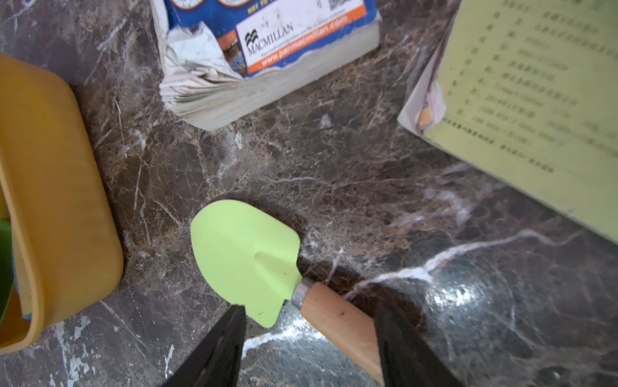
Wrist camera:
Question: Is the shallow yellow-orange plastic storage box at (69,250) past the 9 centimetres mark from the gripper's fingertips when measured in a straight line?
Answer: Yep.

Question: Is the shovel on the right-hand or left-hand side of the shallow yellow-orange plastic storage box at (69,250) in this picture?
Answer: Right.

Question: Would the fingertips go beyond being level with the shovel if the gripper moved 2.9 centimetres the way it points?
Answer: Nope.

